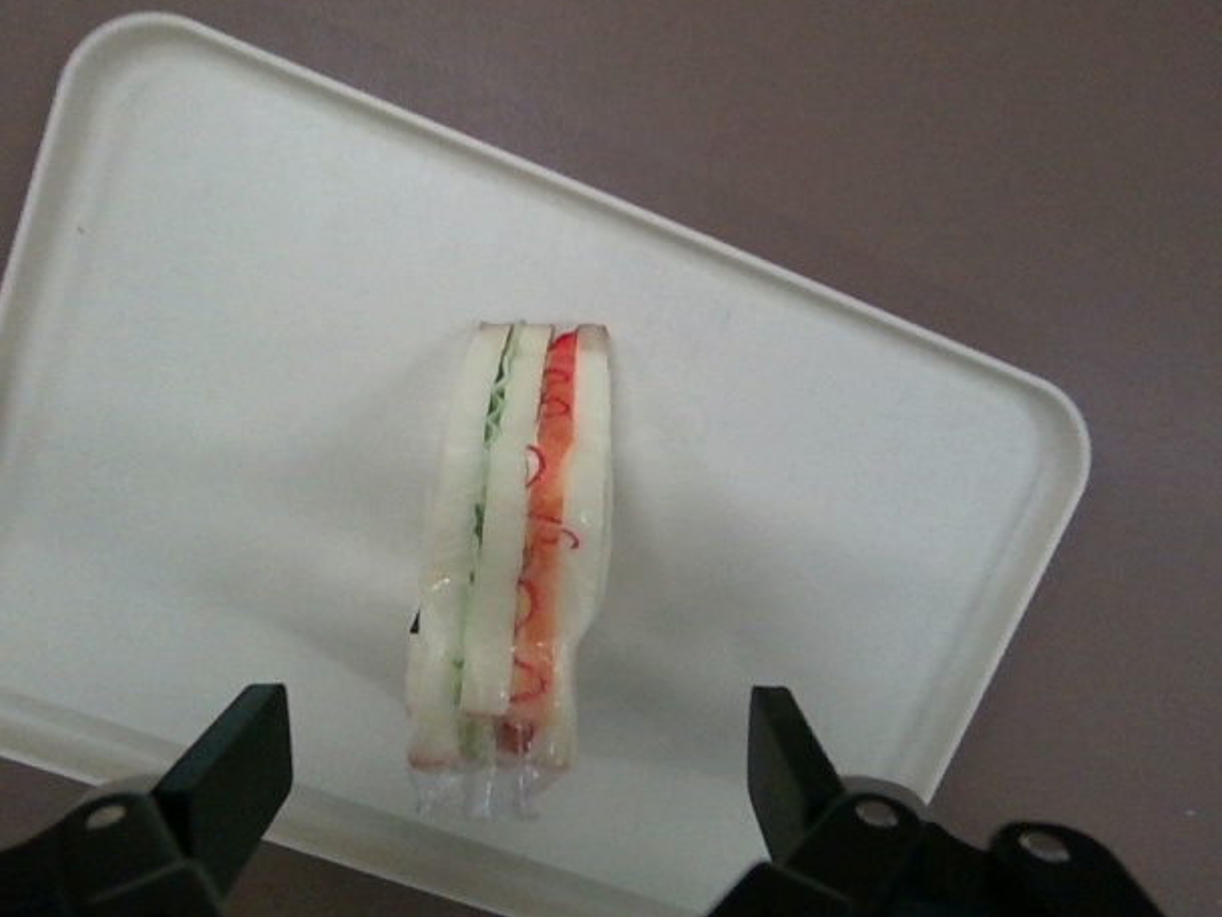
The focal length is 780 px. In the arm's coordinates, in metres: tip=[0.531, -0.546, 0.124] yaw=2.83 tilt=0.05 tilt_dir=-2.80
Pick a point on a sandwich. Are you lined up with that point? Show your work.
Sandwich: pixel (517, 556)
Spot straight below the gripper: (531, 622)
Gap right in the image ≈ -0.004 m
Gap up in the image ≈ 0.016 m
Image right, in the arm's axes = (cos(yaw), sin(yaw)) = (cos(2.83), sin(2.83)) = (-0.952, 0.307)
Image up, in the arm's axes = (-sin(yaw), cos(yaw)) = (-0.307, -0.952)
Move = gap right * image right + gap up * image up = -0.004 * (-0.952, 0.307) + 0.016 * (-0.307, -0.952) = (-0.001, -0.016) m
Goal = tip + move = (0.531, -0.546) + (-0.001, -0.016) = (0.530, -0.562) m
Distance to move = sqrt((-0.001)^2 + (-0.016)^2) = 0.016 m
Lined up (within 0.02 m)? 0.016 < 0.02, so yes
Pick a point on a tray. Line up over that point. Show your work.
Tray: pixel (238, 354)
Spot straight below the gripper: (531, 622)
Gap right in the image ≈ -0.102 m
Gap up in the image ≈ 0.070 m
Image right, in the arm's axes = (cos(yaw), sin(yaw)) = (cos(2.83), sin(2.83)) = (-0.952, 0.307)
Image up, in the arm's axes = (-sin(yaw), cos(yaw)) = (-0.307, -0.952)
Move = gap right * image right + gap up * image up = -0.102 * (-0.952, 0.307) + 0.070 * (-0.307, -0.952) = (0.076, -0.098) m
Goal = tip + move = (0.531, -0.546) + (0.076, -0.098) = (0.607, -0.644) m
Distance to move = sqrt(0.076^2 + (-0.098)^2) = 0.124 m
Lined up before moving (within 0.02 m)? 0.124 >= 0.02, so no
